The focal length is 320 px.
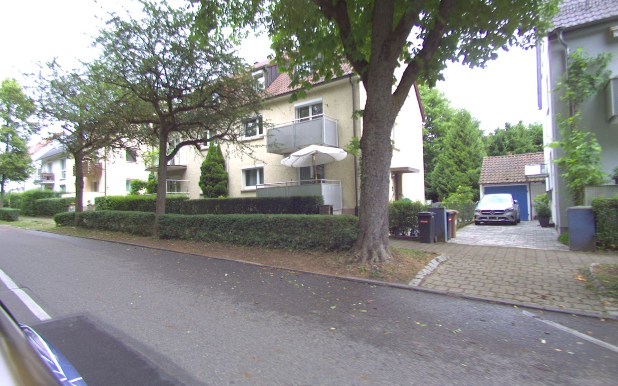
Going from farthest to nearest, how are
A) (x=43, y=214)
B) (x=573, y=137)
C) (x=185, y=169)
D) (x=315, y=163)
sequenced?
(x=43, y=214) > (x=185, y=169) > (x=315, y=163) > (x=573, y=137)

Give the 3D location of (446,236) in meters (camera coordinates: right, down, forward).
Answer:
(4.28, 1.30, 9.68)

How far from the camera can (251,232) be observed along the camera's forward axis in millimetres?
9309

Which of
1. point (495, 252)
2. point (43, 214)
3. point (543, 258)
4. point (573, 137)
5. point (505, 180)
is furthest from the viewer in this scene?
point (43, 214)

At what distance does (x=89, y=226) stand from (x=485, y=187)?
22.6 m

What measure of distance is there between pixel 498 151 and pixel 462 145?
30.4ft

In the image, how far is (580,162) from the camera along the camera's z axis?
963 cm

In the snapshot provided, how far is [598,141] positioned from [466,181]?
13436 millimetres

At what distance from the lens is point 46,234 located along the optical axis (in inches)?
639

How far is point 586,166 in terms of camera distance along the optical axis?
28.7 ft

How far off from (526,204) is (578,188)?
34.7 ft

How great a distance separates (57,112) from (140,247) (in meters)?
8.15

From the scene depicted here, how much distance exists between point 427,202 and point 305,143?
6.49m

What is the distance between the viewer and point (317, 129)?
1454 cm

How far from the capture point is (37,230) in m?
17.7

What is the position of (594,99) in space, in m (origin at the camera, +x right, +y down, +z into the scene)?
(9.04, -2.78, 9.99)

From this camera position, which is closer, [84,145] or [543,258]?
[543,258]

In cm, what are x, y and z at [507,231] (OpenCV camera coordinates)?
(795, 151, 1259)

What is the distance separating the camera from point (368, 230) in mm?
6634

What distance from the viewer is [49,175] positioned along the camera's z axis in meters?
36.7

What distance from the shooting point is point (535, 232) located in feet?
39.6

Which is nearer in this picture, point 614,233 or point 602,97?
point 614,233

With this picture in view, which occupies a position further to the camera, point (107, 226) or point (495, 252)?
point (107, 226)
